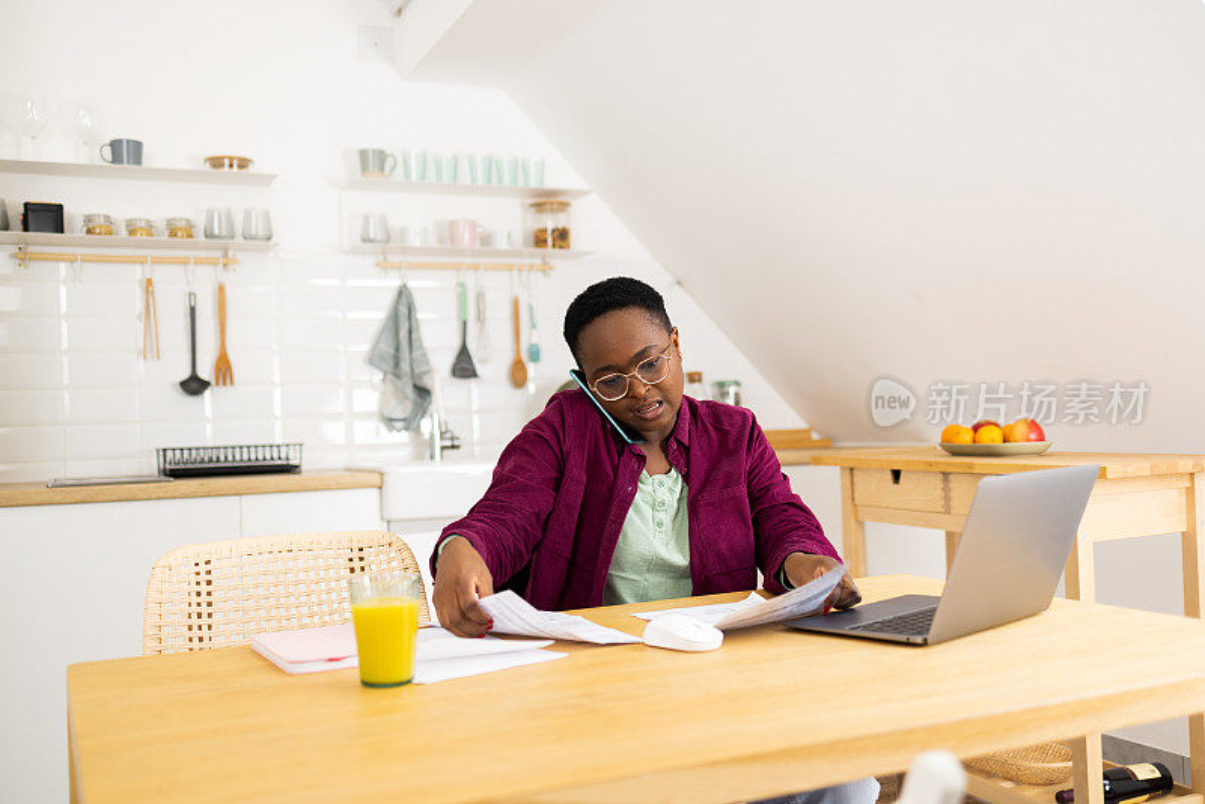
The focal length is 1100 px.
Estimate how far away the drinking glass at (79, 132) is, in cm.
330.3
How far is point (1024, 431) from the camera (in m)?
2.695
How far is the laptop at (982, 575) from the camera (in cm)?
120.2
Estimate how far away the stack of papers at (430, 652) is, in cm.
120.4
